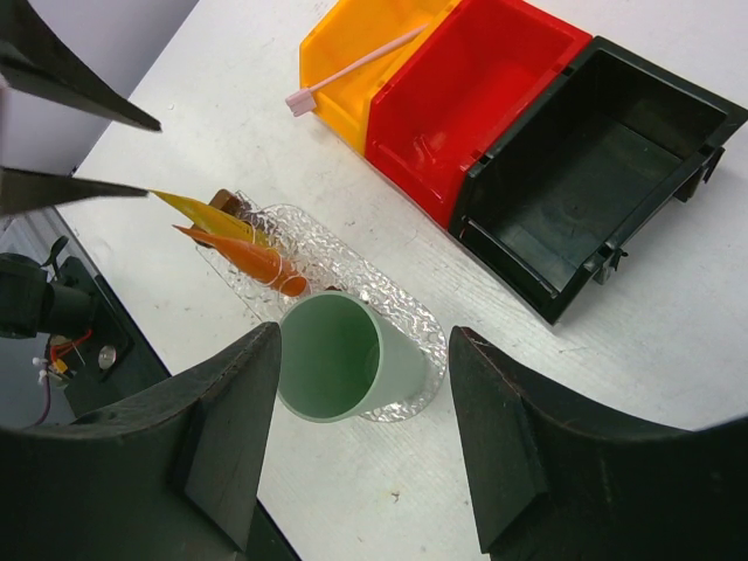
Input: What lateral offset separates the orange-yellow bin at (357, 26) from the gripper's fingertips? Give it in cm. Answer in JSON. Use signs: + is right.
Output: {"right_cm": -1.2}
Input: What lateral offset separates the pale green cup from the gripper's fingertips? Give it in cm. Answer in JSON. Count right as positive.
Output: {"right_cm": -1.7}
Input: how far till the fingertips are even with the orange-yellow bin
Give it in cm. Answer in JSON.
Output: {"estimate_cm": 43.1}
